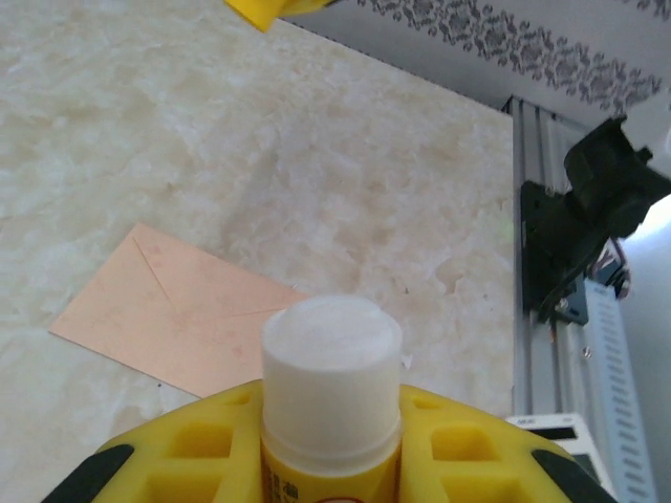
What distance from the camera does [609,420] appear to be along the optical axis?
0.368m

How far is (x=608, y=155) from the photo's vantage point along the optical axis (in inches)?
14.34

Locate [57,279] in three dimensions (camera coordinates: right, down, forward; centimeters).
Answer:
(-20.8, 1.9, 31.3)

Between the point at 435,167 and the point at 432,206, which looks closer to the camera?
the point at 432,206

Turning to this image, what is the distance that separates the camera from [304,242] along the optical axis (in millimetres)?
393

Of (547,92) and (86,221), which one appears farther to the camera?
(547,92)

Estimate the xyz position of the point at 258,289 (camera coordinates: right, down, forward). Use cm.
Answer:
(-5.9, 2.9, 35.0)

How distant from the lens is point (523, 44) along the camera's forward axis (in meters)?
0.613

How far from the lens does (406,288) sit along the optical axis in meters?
0.394

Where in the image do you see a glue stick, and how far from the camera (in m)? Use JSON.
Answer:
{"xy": [330, 357], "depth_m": 0.060}

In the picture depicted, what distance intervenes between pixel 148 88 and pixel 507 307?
0.454m

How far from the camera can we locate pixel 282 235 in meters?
0.392

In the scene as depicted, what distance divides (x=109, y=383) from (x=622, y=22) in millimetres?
744

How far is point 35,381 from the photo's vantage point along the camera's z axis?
271 mm

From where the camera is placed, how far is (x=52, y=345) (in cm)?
28.6

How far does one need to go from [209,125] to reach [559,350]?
43.0 centimetres

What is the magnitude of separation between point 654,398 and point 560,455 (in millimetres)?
454

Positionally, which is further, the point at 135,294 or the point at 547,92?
the point at 547,92
